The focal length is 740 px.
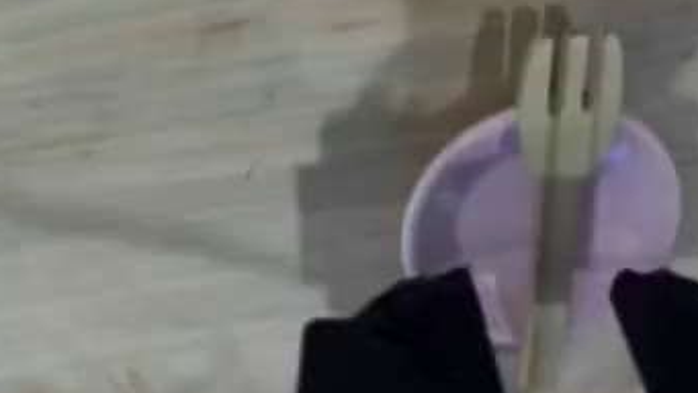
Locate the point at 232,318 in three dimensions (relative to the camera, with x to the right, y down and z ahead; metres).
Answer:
(-0.035, 0.037, 0.224)

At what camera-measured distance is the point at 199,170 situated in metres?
0.20

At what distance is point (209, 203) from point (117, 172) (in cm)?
2.5

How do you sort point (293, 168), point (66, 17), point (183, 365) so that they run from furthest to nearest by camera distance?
1. point (183, 365)
2. point (293, 168)
3. point (66, 17)

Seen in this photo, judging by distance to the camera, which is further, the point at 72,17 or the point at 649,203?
the point at 649,203

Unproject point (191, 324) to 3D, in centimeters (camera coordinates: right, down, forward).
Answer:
(-4.7, 3.9, 22.4)

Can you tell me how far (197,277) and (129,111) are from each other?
5.2 cm

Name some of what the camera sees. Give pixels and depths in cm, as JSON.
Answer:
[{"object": "wooden fork", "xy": [565, 113], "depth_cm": 18.4}, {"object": "small pink plate", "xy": [467, 228], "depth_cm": 21.2}]

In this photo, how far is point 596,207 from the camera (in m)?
0.21

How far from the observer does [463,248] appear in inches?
8.45

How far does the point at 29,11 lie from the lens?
17.8cm

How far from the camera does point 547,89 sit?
184 millimetres

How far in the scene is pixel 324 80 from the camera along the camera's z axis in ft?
0.63

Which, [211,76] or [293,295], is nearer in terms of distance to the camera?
[211,76]

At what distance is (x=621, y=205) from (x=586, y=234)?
1.4 cm

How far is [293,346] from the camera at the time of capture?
231mm

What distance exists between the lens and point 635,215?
0.21 metres

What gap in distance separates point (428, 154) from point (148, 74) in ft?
0.25
